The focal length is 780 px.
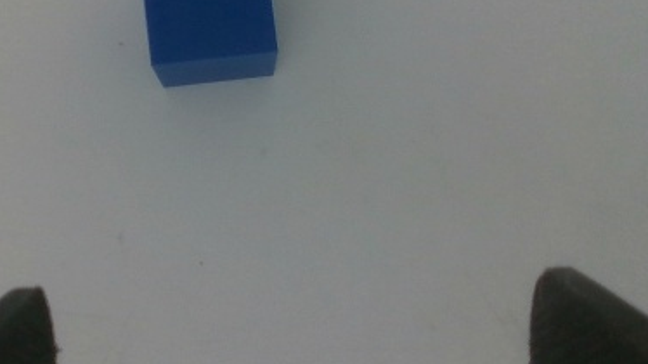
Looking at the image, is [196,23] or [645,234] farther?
[645,234]

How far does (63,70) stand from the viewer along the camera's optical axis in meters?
0.346

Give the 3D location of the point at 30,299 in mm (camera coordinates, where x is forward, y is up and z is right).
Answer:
(110, -17, -41)

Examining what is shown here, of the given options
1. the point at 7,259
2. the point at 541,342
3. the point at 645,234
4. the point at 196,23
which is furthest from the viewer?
the point at 645,234

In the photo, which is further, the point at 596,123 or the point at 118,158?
the point at 596,123

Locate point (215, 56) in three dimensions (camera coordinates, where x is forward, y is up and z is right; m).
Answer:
(0.300, 0.049, -0.042)

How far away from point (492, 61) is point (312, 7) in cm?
8.7

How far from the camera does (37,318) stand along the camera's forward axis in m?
0.109

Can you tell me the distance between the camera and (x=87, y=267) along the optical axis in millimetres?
340

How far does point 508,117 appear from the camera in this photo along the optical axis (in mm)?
365

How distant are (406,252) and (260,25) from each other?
123 millimetres

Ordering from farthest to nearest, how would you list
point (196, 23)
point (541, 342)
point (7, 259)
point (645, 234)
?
point (645, 234) → point (7, 259) → point (196, 23) → point (541, 342)

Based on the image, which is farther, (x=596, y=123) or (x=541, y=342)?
(x=596, y=123)

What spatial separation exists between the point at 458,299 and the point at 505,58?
113 millimetres

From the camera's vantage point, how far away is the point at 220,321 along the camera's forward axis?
34.5 centimetres

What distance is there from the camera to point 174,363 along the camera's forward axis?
0.341m

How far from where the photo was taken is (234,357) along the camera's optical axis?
0.344m

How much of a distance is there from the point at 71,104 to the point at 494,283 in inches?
8.06

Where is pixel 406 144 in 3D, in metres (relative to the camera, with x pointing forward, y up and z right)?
(0.360, 0.017, 0.037)

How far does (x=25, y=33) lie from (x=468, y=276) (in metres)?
0.227

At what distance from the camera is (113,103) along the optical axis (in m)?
0.348

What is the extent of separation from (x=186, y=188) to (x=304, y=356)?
90 millimetres

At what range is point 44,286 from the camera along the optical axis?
338mm
